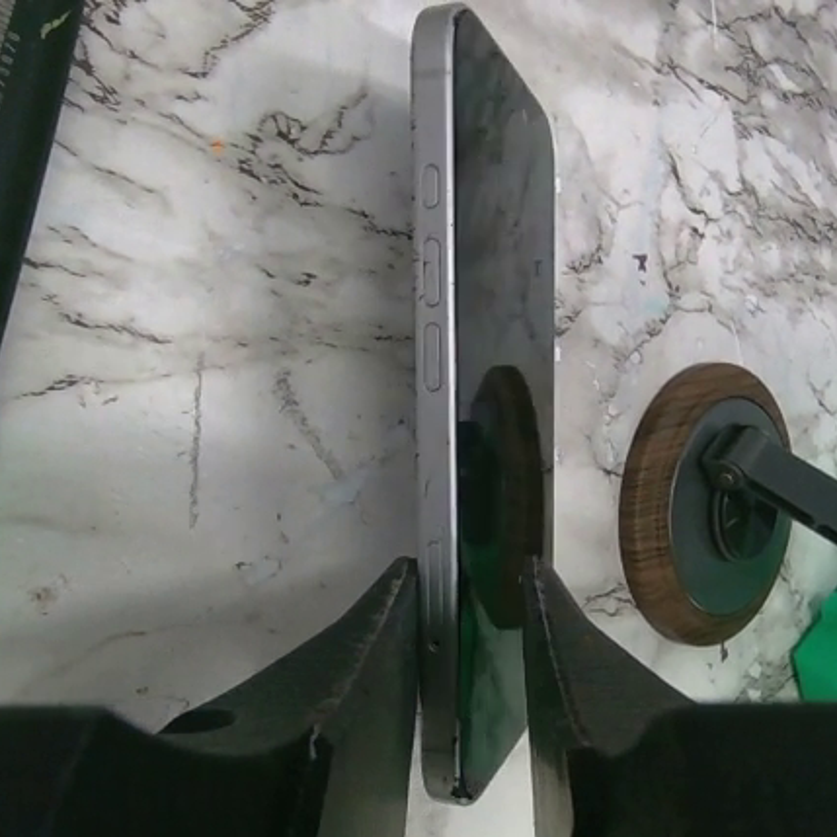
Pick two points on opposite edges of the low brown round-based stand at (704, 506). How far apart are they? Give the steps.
Actual span ~ 9.1 cm
Edge pixels: (704, 365), (704, 644)
Span in the image = 644 - 365 = 279 px
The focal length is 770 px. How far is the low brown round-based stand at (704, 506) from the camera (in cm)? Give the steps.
Depth = focal length * actual span / span in the image = 770 * 9.1 / 279 = 25.1 cm
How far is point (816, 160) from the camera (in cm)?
29.2
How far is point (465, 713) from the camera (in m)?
0.143
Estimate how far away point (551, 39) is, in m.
0.197
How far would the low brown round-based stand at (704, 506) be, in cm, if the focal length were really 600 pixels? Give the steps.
Depth = focal length * actual span / span in the image = 600 * 9.1 / 279 = 19.6 cm
